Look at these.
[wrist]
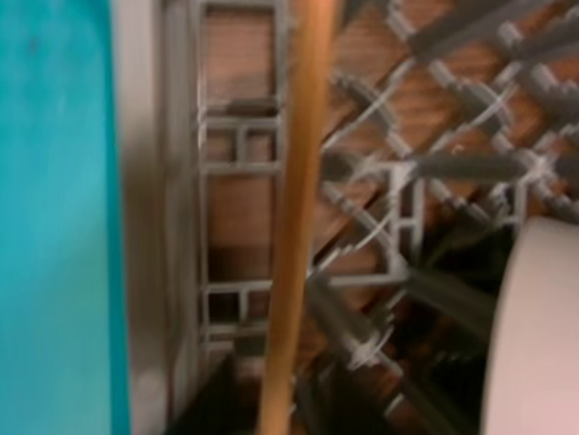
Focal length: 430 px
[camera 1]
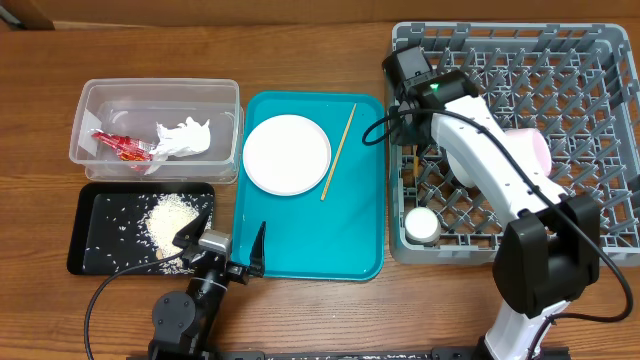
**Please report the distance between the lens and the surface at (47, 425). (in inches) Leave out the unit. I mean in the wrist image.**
7.7

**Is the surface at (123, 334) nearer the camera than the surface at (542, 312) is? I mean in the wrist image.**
nope

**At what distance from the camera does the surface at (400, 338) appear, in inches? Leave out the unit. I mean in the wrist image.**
8.3

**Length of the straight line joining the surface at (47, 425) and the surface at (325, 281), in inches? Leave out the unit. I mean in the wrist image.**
5.7

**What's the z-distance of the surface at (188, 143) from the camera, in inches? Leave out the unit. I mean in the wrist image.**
7.4

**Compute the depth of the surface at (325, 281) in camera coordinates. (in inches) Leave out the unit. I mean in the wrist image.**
7.9

